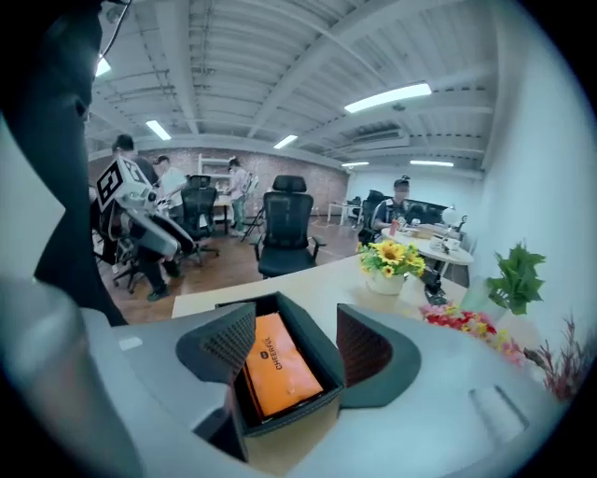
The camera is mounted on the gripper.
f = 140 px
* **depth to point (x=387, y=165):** 14 ft
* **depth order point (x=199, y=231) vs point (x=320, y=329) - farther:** Point (x=199, y=231)
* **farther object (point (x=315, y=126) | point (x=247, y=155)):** Point (x=247, y=155)
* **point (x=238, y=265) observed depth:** 6 ft
